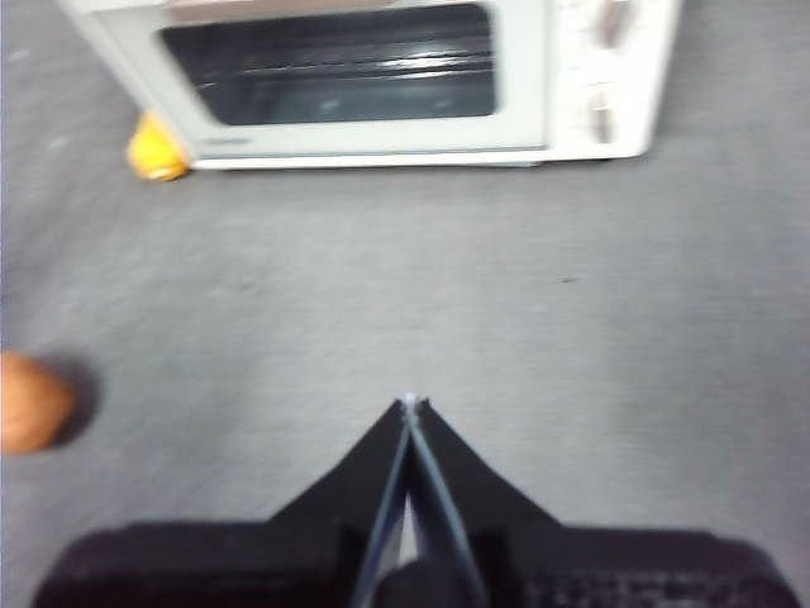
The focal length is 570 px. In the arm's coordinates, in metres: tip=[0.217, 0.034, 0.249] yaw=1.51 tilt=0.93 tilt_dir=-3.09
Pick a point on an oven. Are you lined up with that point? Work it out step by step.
Oven: at (379, 81)
Where the gripper would land if it went straight down: (469, 559)
Gap right in the image ≈ -0.043 m
Gap up in the image ≈ 0.281 m
Image right, in the arm's axes = (cos(yaw), sin(yaw)) = (cos(1.51), sin(1.51)) = (0.061, 0.998)
Image up, in the arm's axes = (-sin(yaw), cos(yaw)) = (-0.998, 0.061)
Move = gap right · image right + gap up · image up = -0.043 · (0.061, 0.998) + 0.281 · (-0.998, 0.061) = (-0.283, -0.026) m
Goal = tip + move = (0.217, 0.034) + (-0.283, -0.026) = (-0.066, 0.008) m
Distance to move = √((-0.283)² + (-0.026)²) = 0.284 m
Lined up (within 0.02 m)? 0.284 ≥ 0.02, so no
